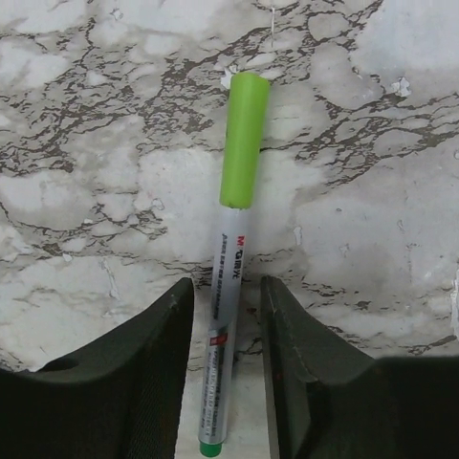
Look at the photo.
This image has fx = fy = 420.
Determine the left-right offset of the green cap at (248, 85) from the fingertips.
right: 0.3 inches
Given the gripper's current pointing direction, how far ahead of the fingertips is the green cap at (248, 85)?
A: 3.0 inches B: 1.4 inches
B: 1.4 inches
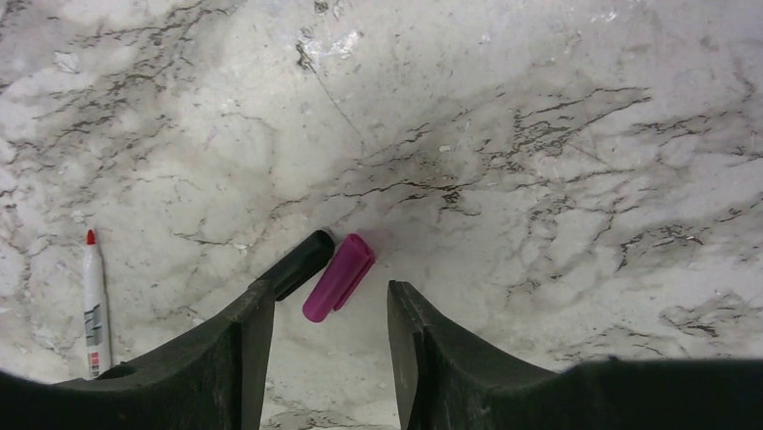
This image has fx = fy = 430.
Determine the left-right offset of the silvery-white pen from the fingertips.
A: right: 4.6 inches B: left: 4.6 inches
B: left: 4.6 inches
Given the gripper's current pointing direction, how far ahead of the fingertips is the silvery-white pen?
A: 0.5 inches B: 0.2 inches C: 0.1 inches D: 1.0 inches
D: 1.0 inches
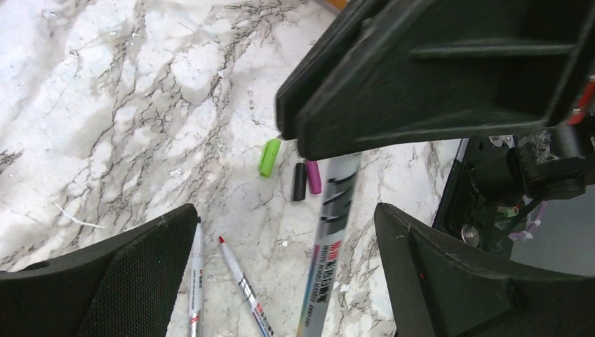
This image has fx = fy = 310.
Determine the left-right offset of the black cap at (300, 175) from the fingertips.
right: 0.3 inches
Given the gripper's current pointing direction, how far ahead of the fingertips is the black cap at (300, 175)?
A: 4.8 inches B: 2.3 inches C: 9.9 inches
A: 4.8 inches
